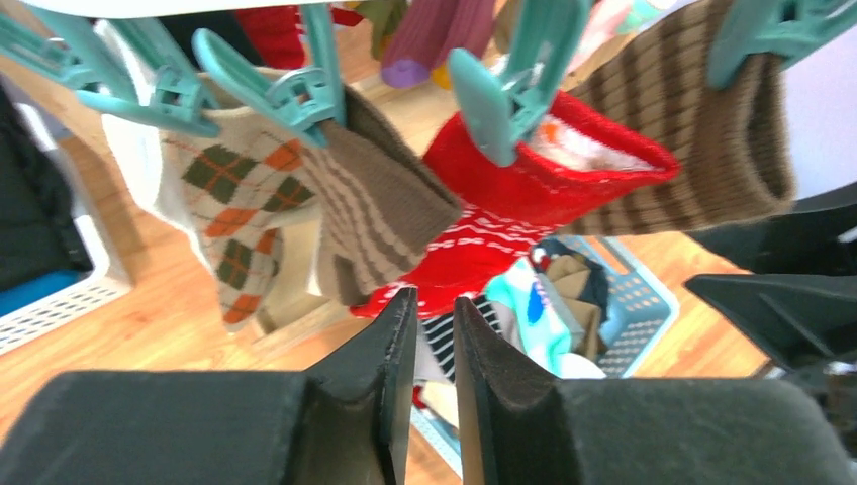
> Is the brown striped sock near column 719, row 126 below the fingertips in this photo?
No.
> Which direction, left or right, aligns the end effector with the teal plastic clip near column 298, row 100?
Left!
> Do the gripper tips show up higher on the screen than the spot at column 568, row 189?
No.
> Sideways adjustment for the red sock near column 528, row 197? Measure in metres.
Roughly 0.033 m to the right.
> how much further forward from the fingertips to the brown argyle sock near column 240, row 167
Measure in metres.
Around 0.081 m forward.
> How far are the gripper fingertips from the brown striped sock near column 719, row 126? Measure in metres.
Roughly 0.101 m.
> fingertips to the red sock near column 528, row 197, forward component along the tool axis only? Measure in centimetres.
It's 3.2 cm.
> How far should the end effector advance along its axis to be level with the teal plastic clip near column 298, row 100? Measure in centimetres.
The teal plastic clip near column 298, row 100 is 3.5 cm ahead.
